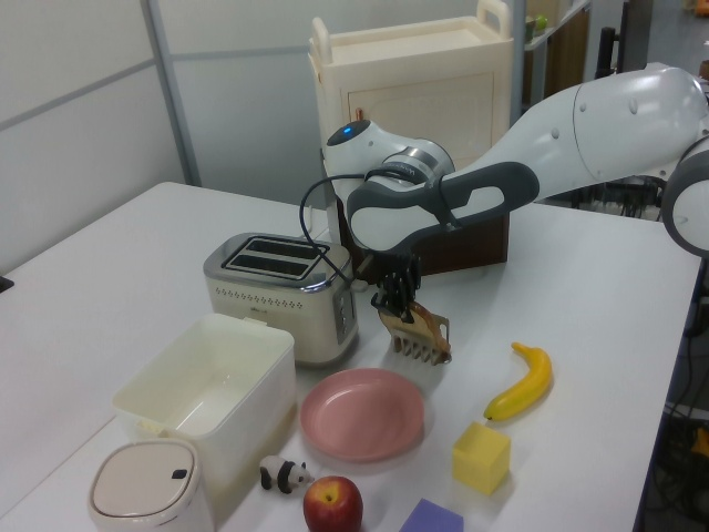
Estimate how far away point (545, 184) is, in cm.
74.1
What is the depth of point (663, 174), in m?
0.70
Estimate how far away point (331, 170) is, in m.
0.94
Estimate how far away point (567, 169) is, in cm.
72.5
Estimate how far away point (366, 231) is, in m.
0.84
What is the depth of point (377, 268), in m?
1.03
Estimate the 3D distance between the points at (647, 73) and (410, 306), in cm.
55.7
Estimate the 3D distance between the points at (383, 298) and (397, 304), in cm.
5.4
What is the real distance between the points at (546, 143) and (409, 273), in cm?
40.0
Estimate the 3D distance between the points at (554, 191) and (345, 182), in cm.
30.2
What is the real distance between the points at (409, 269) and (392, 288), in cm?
4.4
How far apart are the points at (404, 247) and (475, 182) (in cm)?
14.4
